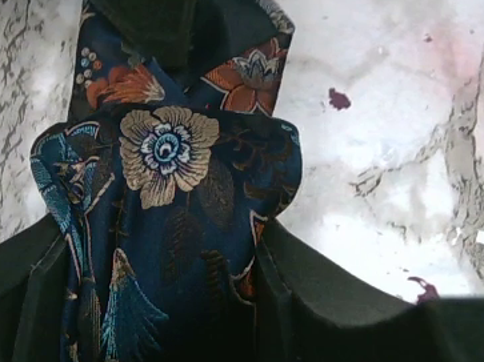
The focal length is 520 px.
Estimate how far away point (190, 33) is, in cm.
17.3
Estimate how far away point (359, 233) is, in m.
0.190
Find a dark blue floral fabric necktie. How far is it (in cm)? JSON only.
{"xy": [166, 172], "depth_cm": 11.3}
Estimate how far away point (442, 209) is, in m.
0.197
